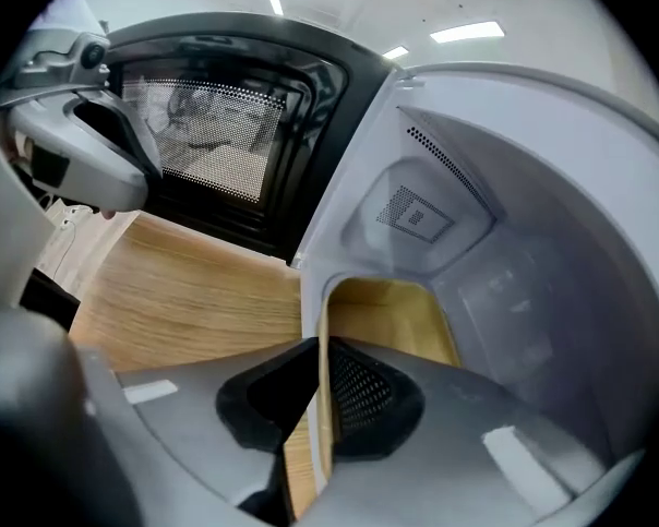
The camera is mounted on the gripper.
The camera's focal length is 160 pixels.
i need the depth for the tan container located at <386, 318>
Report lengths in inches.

The range from the camera to the tan container located at <386, 318> is 5.8 inches.

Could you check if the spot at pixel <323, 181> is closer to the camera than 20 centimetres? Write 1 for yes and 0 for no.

1

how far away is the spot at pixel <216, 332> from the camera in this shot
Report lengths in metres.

The z-distance from the camera to the spot at pixel <216, 332> is 0.147 metres.

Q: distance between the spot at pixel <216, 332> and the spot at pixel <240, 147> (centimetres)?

A string stretched from the spot at pixel <216, 332> to the spot at pixel <240, 147> would measure 18.7 centimetres.

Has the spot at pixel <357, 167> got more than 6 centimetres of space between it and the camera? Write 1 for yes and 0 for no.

1

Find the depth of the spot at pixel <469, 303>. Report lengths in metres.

The z-distance from the camera to the spot at pixel <469, 303> is 0.244 metres.

